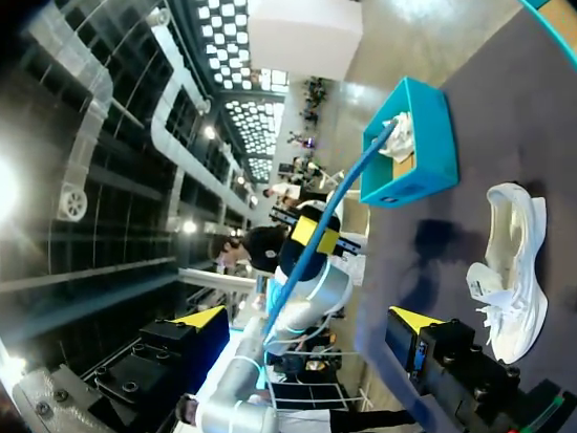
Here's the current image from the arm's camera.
Say whether pixel (x=147, y=301) is located less than 3 meters from the camera that shot this.
[a] No
[b] Yes
[a] No
Is pixel (x=291, y=366) nearer the camera than pixel (x=182, y=188) is?
[a] No
[b] Yes
[b] Yes
Please determine whether pixel (x=172, y=183) is closer to the camera than pixel (x=151, y=130).
[a] No
[b] Yes
[a] No
Taking depth into account, what's the distance between pixel (x=172, y=183) and pixel (x=147, y=301)?
[a] 0.9 meters
[b] 1.8 meters
[c] 3.5 meters
[d] 6.7 meters
[c] 3.5 meters
Quick one: depth of pixel (x=258, y=96)?
[a] 7.1 meters
[b] 10.9 meters
[a] 7.1 meters
